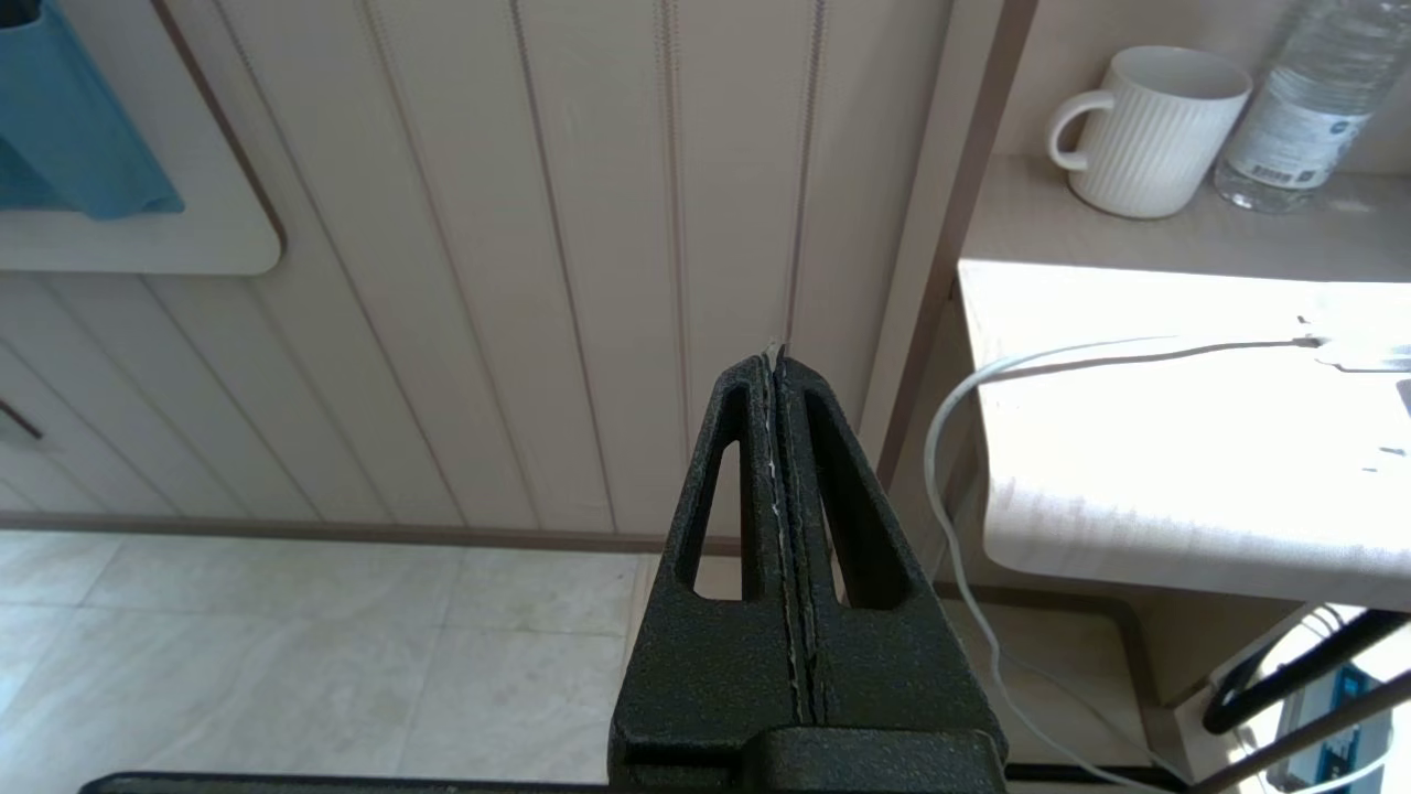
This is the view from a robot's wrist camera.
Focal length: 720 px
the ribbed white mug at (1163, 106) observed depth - 48.5 centimeters
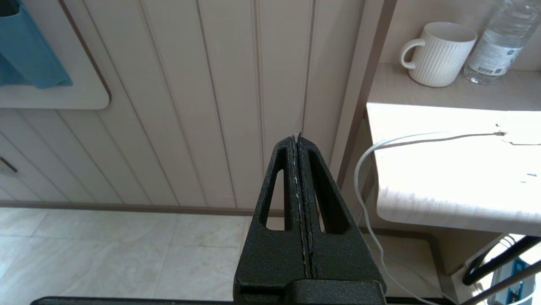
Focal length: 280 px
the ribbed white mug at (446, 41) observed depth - 48.7 centimeters
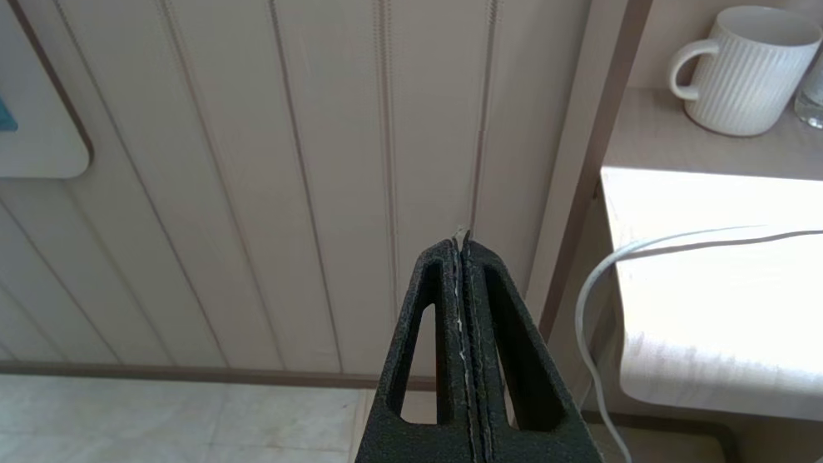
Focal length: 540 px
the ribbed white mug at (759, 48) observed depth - 48.3 centimeters
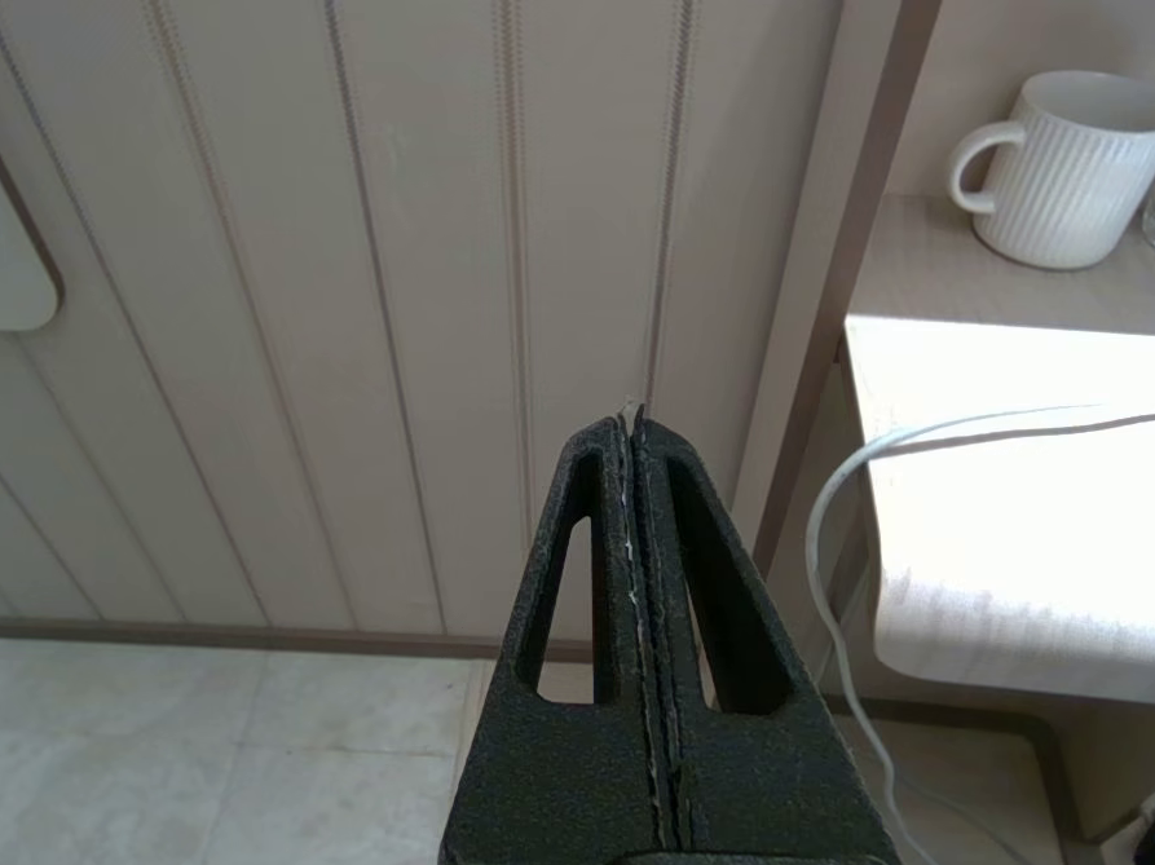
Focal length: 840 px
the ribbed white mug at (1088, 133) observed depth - 48.9 centimeters
